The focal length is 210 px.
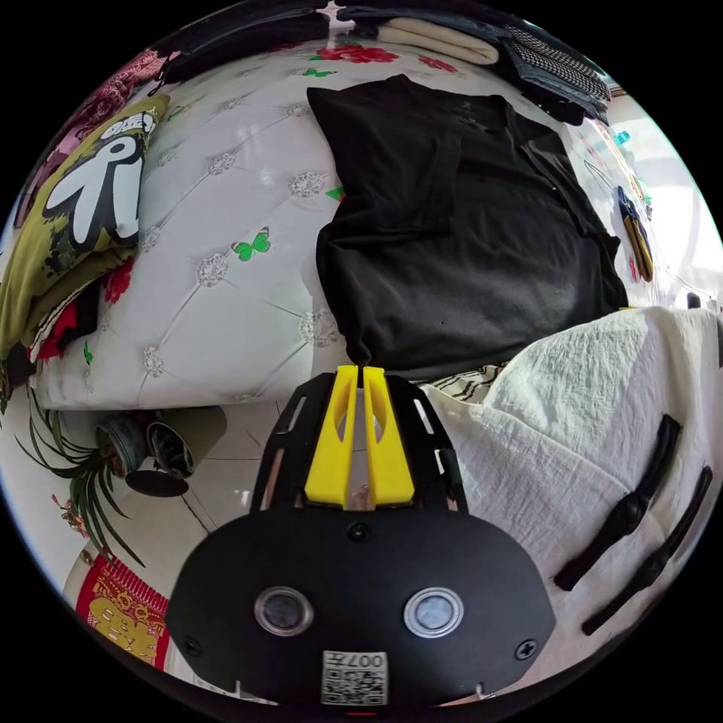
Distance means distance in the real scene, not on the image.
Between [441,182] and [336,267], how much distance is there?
0.483ft

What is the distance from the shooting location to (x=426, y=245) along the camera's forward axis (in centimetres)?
16.8

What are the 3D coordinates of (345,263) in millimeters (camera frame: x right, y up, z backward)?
(-16, 82, -158)

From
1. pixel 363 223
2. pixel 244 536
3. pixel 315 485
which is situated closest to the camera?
pixel 244 536

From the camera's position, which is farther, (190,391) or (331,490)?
(190,391)

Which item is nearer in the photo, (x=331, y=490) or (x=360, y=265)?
(x=331, y=490)

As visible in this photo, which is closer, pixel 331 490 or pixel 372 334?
pixel 331 490

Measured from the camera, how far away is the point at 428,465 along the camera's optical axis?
68mm

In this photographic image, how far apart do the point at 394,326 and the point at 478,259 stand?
11.4 centimetres

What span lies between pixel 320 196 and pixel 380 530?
235 millimetres

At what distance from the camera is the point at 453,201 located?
0.535 ft

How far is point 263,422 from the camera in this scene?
3.230ft

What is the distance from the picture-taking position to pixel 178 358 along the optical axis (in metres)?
0.161

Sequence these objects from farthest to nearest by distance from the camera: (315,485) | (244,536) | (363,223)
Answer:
(363,223)
(315,485)
(244,536)

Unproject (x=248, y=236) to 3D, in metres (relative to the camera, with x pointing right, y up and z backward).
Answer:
(-0.106, 0.118, -0.155)

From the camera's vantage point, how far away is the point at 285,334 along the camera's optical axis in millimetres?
172

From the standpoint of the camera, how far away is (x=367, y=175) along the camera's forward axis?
0.490ft

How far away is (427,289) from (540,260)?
16.9 centimetres

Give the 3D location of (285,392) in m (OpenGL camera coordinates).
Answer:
(-0.075, -0.025, -0.189)

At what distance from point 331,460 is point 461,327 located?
0.170m

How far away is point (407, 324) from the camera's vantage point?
17.6cm

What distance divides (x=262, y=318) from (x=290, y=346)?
0.035 m

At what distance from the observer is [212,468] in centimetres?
96.5
